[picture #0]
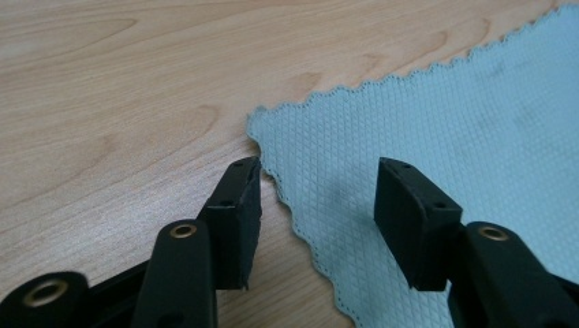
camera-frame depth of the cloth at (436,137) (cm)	13
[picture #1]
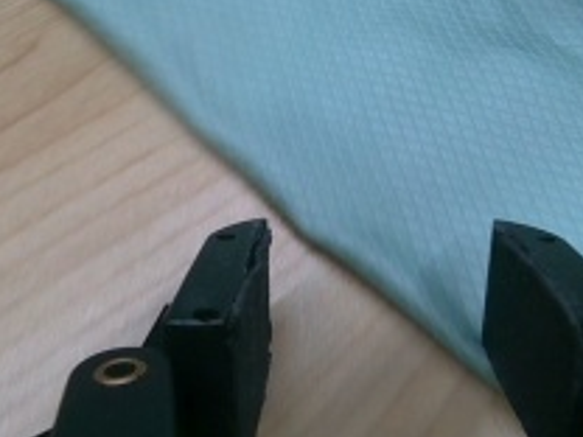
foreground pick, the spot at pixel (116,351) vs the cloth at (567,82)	spot at pixel (116,351)
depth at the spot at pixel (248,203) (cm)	12
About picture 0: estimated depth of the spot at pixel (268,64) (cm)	14
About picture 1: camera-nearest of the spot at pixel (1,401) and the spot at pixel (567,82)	spot at pixel (1,401)
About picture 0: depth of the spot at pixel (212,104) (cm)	13
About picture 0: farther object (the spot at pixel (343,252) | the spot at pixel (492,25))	spot at pixel (492,25)
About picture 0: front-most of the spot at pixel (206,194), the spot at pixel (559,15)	spot at pixel (206,194)
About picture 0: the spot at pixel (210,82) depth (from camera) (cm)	13
